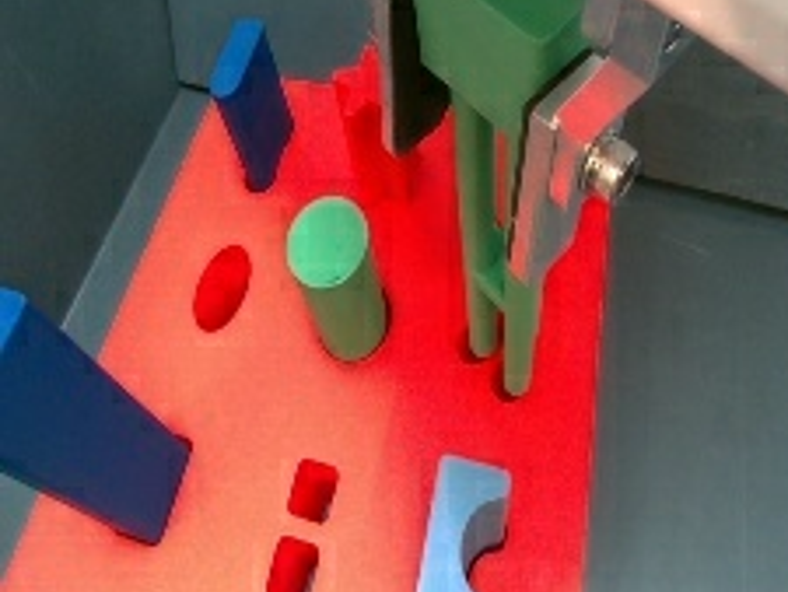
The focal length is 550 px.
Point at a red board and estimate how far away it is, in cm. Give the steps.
Position in the image: (257, 394)
Edges: (118, 323), (585, 502)
Size in the image = sqrt((585 - 118)^2 + (502 - 323)^2) = 500 px
True size: about 22.6 cm
Distance from the camera = focal length * true size / size in the image = 550 * 22.6 / 500 = 24.9 cm
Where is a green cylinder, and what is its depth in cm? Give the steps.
Position in the image: (327, 246)
Edges: (301, 287), (376, 270)
Size in the image = sqrt((376 - 301)^2 + (287 - 270)^2) = 77 px
True size: about 3.0 cm
Distance from the camera = focal length * true size / size in the image = 550 * 3.0 / 77 = 21.4 cm
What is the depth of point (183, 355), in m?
0.26
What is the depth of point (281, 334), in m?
0.26
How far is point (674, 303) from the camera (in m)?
0.31
